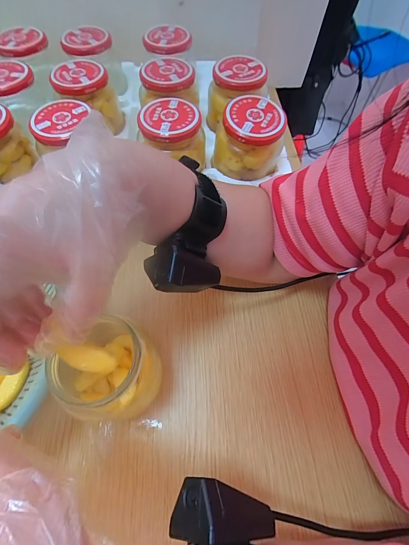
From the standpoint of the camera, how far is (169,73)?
350mm

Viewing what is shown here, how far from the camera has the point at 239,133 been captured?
29.8 cm

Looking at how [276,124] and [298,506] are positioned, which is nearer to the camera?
[298,506]

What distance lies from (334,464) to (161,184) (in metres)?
0.303

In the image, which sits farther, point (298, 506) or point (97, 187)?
point (298, 506)

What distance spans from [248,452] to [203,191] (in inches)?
9.96

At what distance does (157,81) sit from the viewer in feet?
1.119

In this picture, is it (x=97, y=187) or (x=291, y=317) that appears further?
(x=291, y=317)

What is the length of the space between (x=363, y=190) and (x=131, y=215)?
18.3 cm

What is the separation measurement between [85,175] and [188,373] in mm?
234

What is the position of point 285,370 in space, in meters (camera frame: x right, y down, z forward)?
(0.090, 0.110, 0.305)

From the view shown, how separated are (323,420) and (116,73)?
1.885 feet

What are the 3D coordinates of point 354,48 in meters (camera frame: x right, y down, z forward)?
(0.489, -0.730, 0.891)

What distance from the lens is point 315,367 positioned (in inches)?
12.17

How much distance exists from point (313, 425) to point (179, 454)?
0.139 metres

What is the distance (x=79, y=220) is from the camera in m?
0.139

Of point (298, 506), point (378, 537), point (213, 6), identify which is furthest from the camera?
point (213, 6)

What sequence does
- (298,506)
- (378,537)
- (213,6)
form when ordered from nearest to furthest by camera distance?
(378,537)
(298,506)
(213,6)

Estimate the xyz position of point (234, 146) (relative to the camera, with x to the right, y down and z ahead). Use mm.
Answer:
(35, -146, 318)

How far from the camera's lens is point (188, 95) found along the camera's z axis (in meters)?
0.366

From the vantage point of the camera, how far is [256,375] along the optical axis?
11.91 inches

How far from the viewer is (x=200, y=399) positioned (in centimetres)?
29.3

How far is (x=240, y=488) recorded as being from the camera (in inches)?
10.10
